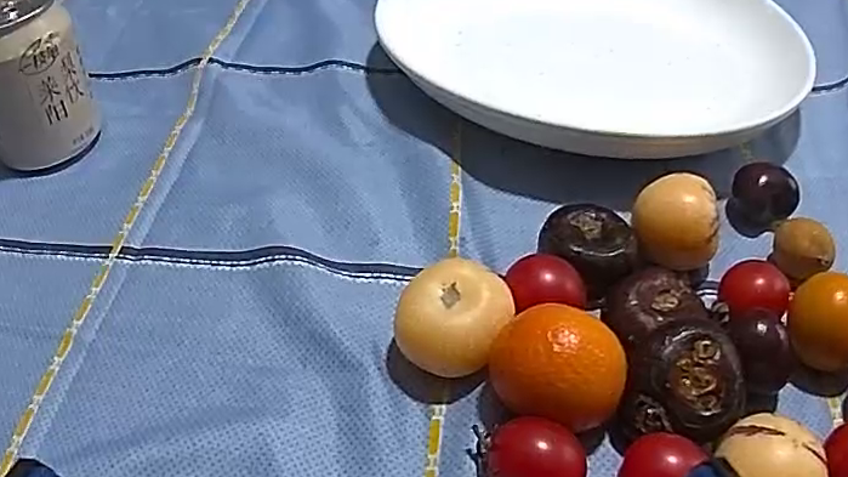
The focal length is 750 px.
Question: In a Cartesian frame with y pointing up over the image, would subtracting the y of the tomato at (654, 470) from the y of the pale orange round fruit at (559, 367) give a negative or positive number?
Answer: positive

Question: To slide the white plate at (565, 43) away from the centre of the photo, which side of it should I push, right or left?
Answer: left

Question: Which half of the picture (right or left) would you mask so that the pale orange round fruit at (559, 367) disappears?
Answer: right

